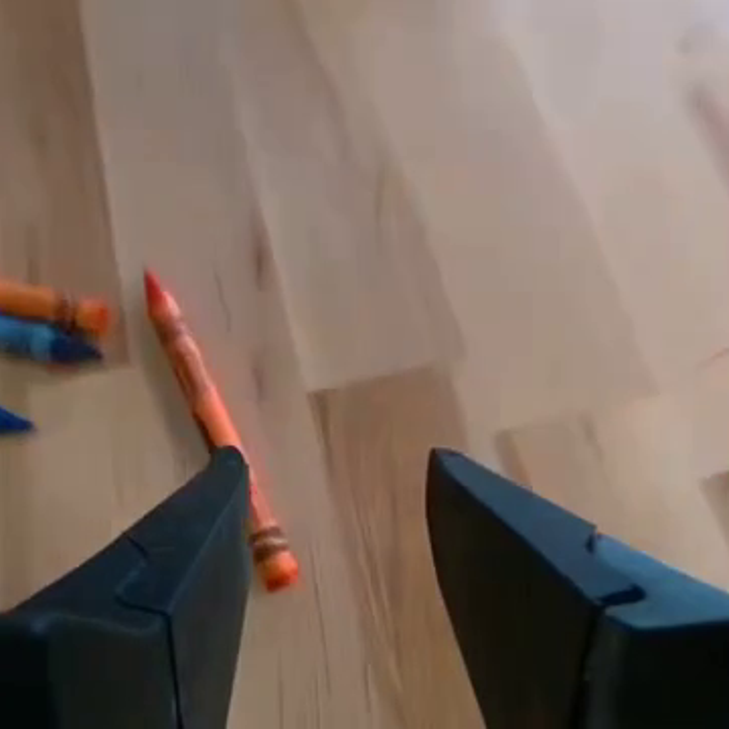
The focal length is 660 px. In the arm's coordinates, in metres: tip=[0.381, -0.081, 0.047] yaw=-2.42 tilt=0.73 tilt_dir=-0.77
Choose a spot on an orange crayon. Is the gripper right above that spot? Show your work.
Orange crayon: at (209, 414)
Spot straight below the gripper: (343, 523)
Gap right in the picture ≈ -0.034 m
Gap up in the picture ≈ 0.027 m
Picture right, in the arm's axes = (cos(yaw), sin(yaw)) = (cos(-2.42), sin(-2.42)) = (-0.751, -0.661)
Picture up, in the arm's axes = (-sin(yaw), cos(yaw)) = (0.661, -0.751)
Move = gap right × picture right + gap up × picture up = -0.034 × (-0.751, -0.661) + 0.027 × (0.661, -0.751) = (0.043, 0.002) m
Goal = tip + move = (0.381, -0.081) + (0.043, 0.002) = (0.424, -0.079) m
Distance to move = √(0.043² + 0.002²) = 0.043 m
Lined up (within 0.02 m)? 0.043 ≥ 0.02, so no
